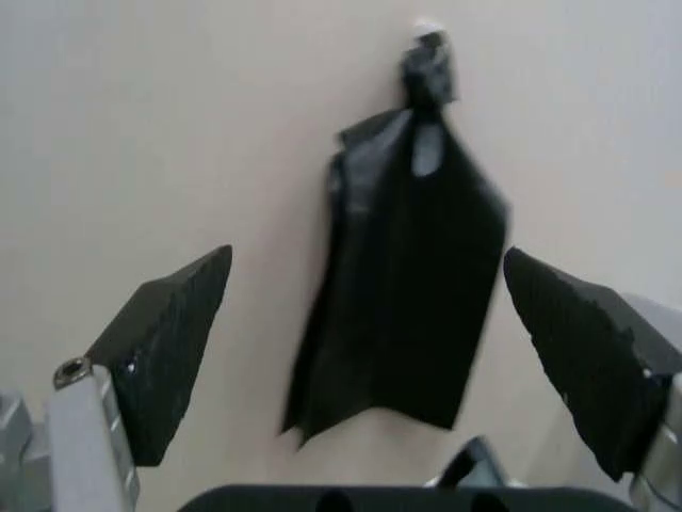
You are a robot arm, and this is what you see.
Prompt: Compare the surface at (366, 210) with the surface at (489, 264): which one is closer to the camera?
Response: I'd say the surface at (366, 210).

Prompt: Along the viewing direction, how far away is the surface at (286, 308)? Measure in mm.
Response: Its depth is about 492 mm.

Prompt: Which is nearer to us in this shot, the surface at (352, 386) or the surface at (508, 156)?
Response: The surface at (352, 386) is closer to the camera.

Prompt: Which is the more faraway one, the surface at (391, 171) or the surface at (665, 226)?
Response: The surface at (665, 226) is further away.

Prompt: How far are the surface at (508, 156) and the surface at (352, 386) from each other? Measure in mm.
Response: Somewhere around 383 mm.

